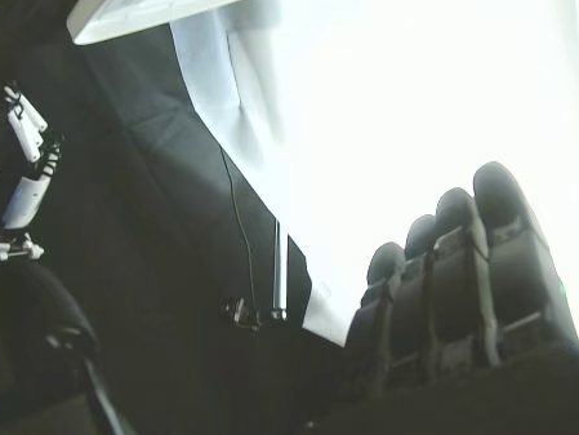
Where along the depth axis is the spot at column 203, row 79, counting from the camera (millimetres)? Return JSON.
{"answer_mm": 712}
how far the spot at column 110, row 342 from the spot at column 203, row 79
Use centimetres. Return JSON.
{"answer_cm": 48.4}
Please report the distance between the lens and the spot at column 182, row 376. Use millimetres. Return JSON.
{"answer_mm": 798}
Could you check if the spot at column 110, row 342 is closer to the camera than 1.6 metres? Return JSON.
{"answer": true}
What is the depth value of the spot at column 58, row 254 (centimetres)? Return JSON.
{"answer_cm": 74.0}
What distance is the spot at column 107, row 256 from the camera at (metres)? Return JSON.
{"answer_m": 0.764}
